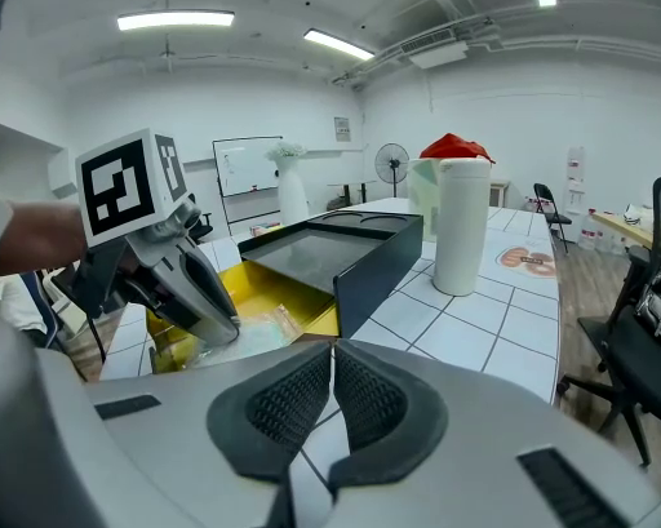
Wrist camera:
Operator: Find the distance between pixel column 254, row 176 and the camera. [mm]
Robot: 2953
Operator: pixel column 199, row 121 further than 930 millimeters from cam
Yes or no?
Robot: Yes
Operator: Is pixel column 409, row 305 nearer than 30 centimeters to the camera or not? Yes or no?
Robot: Yes
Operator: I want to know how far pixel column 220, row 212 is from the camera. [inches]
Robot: 115.6
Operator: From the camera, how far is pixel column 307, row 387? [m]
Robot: 0.081
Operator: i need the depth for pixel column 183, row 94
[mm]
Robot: 1937
